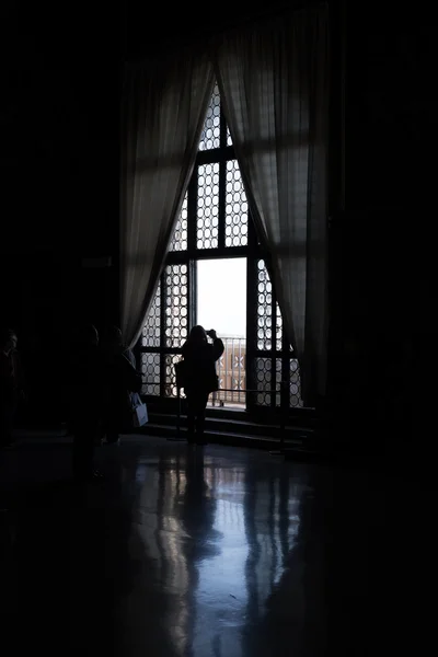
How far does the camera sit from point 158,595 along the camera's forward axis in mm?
4148

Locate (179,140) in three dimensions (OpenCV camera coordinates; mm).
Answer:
(-499, -2344, 10141)

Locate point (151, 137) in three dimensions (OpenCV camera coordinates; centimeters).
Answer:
(-87, -246, 1048)

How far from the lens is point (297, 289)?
29.1 ft

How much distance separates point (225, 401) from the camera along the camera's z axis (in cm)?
1034

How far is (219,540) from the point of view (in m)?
5.26

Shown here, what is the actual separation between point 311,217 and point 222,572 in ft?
16.4

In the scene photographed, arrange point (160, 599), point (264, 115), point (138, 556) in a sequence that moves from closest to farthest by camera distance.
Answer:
1. point (160, 599)
2. point (138, 556)
3. point (264, 115)

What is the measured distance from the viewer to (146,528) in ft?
18.2

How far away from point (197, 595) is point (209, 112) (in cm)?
732

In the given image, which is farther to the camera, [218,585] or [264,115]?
[264,115]

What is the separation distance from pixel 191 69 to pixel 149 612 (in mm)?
7635

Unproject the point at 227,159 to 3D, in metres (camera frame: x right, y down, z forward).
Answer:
(0.10, -2.08, 9.97)

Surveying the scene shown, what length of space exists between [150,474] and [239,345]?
2.93 metres

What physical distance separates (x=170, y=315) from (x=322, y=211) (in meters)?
2.86

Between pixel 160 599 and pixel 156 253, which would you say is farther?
pixel 156 253

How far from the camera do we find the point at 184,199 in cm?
1041

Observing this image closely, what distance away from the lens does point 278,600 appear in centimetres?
407

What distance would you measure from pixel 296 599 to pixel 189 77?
24.5 feet

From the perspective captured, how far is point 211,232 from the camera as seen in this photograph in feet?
33.6

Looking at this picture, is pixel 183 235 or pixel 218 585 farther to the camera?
pixel 183 235

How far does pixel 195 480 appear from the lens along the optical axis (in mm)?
7277

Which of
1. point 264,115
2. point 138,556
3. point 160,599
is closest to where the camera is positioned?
point 160,599
